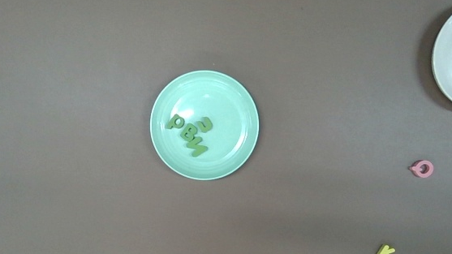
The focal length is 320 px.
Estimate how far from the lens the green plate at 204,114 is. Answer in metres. 0.591 metres from the camera.
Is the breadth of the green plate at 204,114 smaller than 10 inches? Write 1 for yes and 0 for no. 1
